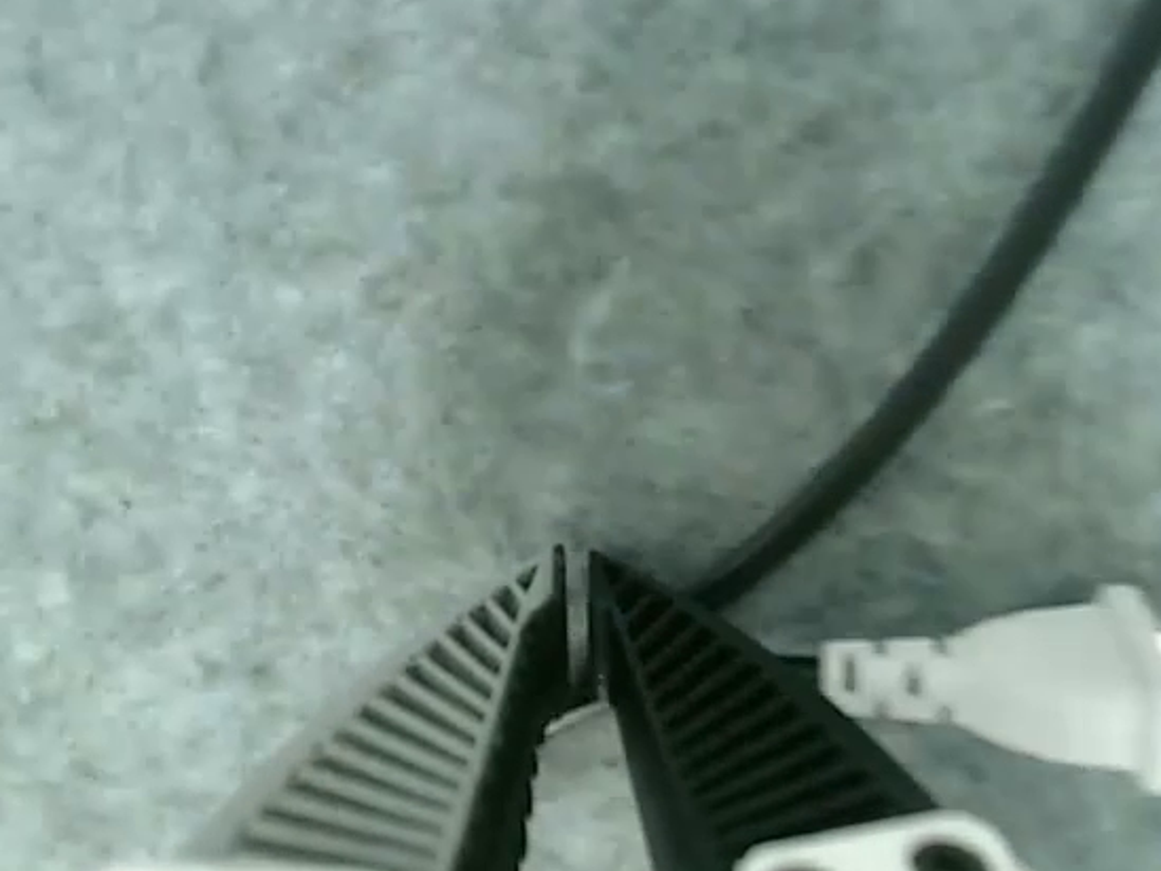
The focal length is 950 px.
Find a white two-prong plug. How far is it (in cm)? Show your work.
Location: (1037, 683)
Edge pixels: (1049, 761), (1091, 600)
Size in the image = √((1091 - 1049)² + (761 - 600)²) = 166 px
True size ≈ 2.1 cm
Distance = focal length · true size / size in the image = 950 · 2.1 / 166 = 12.0 cm
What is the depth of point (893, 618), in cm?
13.4
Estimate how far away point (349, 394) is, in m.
0.135
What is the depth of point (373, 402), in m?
0.135
